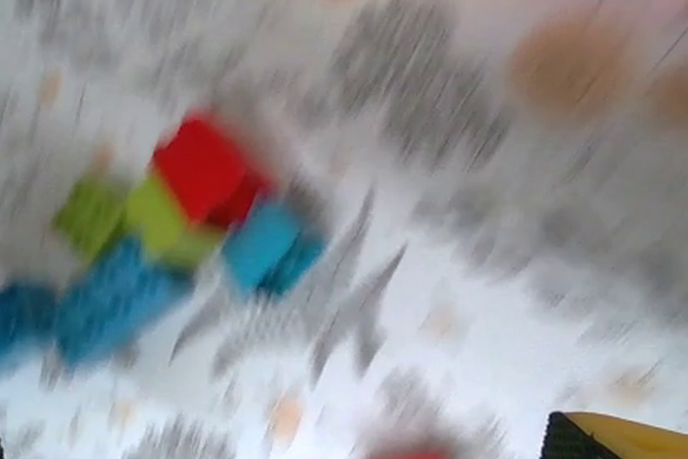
[request] Would pushing the small blue brick at pixel (254, 249) to the left, as seen from the camera, move it toward the blue lego at pixel (10, 321)?
[reply] yes
[request] Imagine showing someone this image flipped left-to-right; which object would they see farther left, the blue lego at pixel (10, 321) or the small blue brick at pixel (254, 249)?
[reply] the small blue brick
